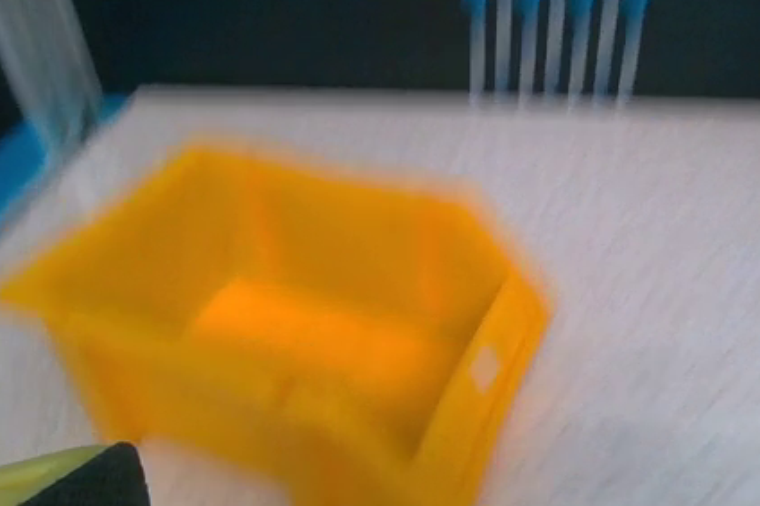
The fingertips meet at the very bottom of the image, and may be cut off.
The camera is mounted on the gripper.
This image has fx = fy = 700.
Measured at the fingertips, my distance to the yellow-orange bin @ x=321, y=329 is 9.9 in.
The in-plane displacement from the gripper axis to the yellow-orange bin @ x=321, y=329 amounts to 2.9 in left and 4.7 in down.
